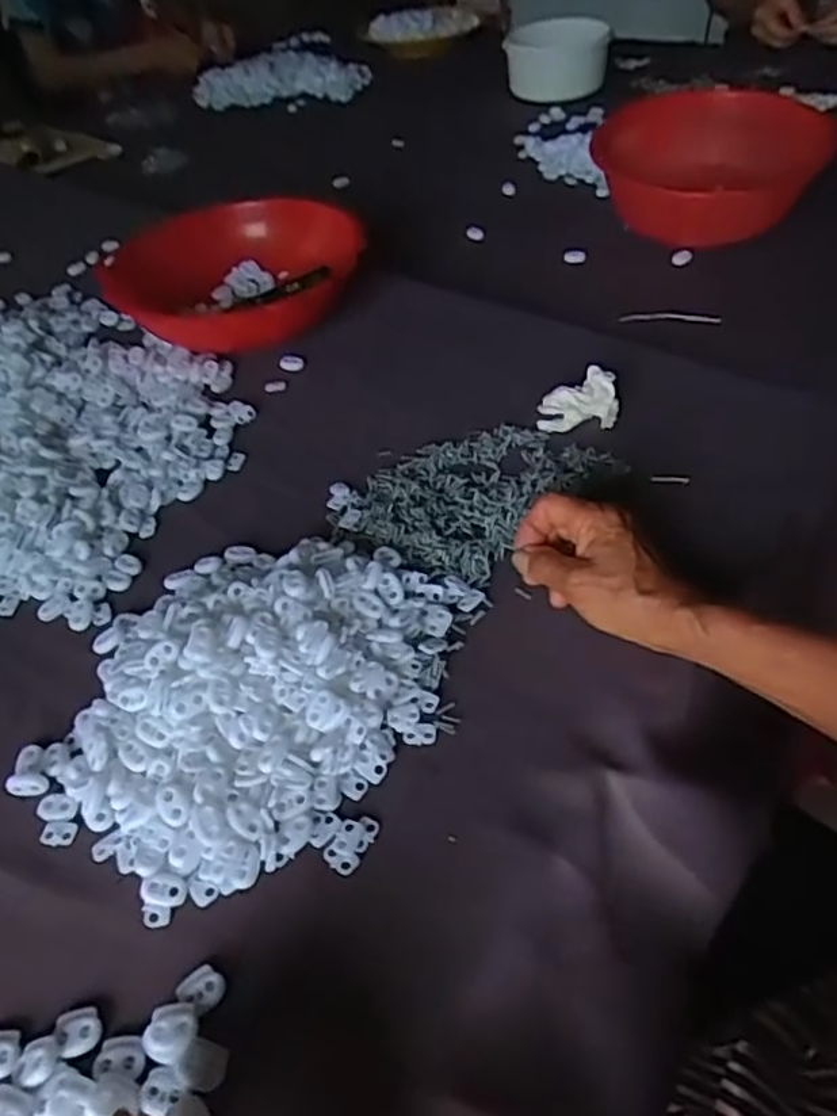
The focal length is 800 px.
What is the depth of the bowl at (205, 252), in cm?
77.0
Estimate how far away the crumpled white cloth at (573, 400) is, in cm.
63.5
